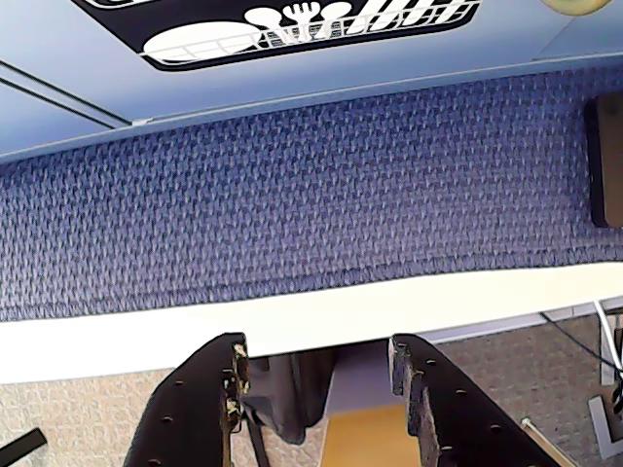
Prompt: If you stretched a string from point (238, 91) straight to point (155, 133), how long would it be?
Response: 2.0 inches.

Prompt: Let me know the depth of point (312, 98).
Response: 11.1 inches.

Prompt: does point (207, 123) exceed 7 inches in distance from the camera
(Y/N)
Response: Y.

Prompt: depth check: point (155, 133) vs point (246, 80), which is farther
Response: Point (155, 133).

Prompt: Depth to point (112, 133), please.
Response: 11.2 inches.

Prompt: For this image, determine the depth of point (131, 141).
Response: 11.4 inches.

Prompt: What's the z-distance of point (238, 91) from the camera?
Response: 10.3 inches.

